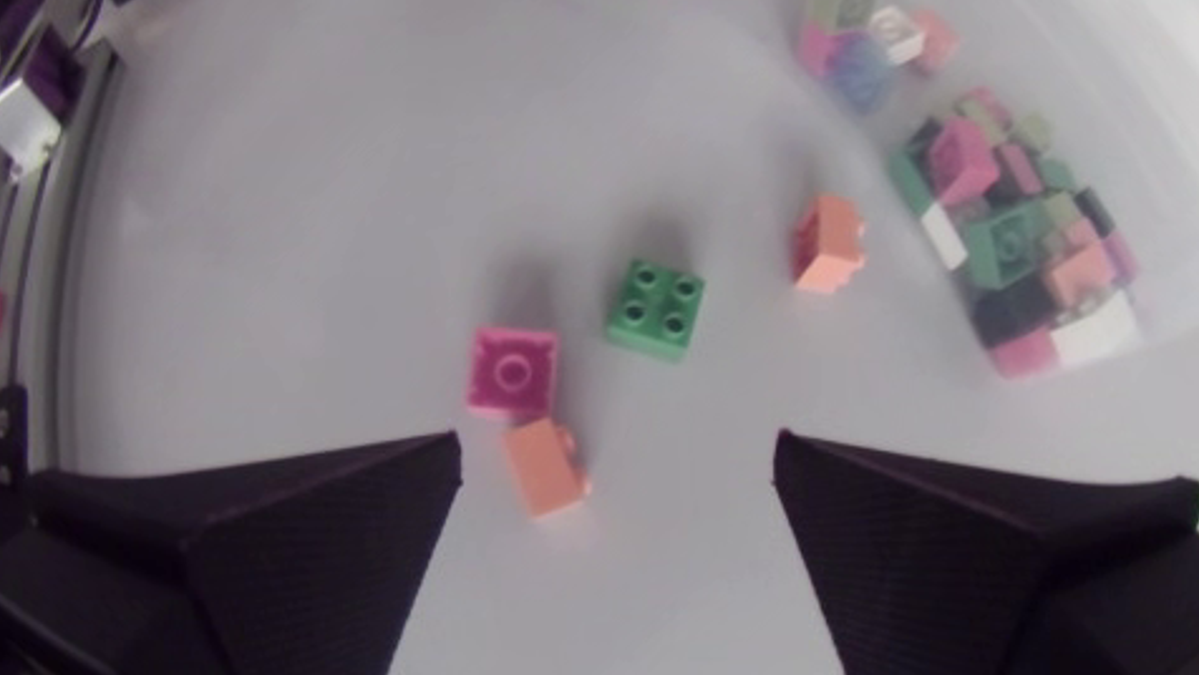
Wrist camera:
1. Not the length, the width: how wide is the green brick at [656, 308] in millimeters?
32
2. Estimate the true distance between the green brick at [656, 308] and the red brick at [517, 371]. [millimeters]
59
